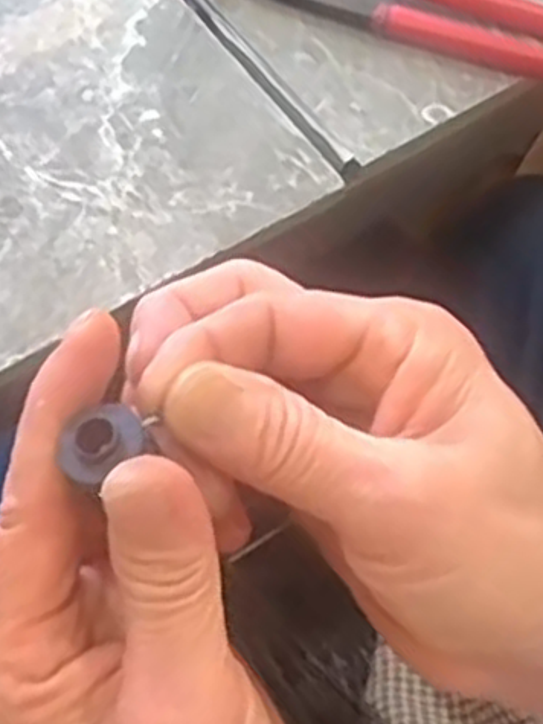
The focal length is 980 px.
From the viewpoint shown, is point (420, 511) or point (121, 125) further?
point (121, 125)

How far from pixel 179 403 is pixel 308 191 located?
0.584ft

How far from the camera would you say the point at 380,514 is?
217 millimetres

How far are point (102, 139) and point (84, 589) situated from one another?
0.20 m

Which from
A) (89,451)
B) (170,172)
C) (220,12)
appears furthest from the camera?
(220,12)

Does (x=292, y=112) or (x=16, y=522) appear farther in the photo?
(x=292, y=112)

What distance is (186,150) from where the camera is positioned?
0.38m

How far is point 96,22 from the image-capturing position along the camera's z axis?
40.1 cm

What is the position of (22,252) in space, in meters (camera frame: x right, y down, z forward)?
(-0.090, -0.040, 0.348)

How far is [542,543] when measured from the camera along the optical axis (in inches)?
8.81

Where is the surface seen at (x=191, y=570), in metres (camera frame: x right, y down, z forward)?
(-0.017, 0.043, 0.210)

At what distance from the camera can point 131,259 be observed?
0.35 metres

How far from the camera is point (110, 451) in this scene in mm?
209

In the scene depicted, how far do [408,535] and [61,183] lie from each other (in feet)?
0.69

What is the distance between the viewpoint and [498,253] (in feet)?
1.64

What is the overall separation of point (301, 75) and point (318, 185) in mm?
56

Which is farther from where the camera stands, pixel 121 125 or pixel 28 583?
pixel 121 125

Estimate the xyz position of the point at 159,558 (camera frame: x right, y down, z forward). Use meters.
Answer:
(-0.023, 0.040, 0.208)

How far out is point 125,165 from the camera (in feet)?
1.21

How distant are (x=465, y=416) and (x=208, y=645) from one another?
0.08 meters

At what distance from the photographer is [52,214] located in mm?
357

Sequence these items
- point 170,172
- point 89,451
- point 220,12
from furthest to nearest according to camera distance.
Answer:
point 220,12, point 170,172, point 89,451

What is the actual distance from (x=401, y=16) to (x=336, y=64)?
0.03 m
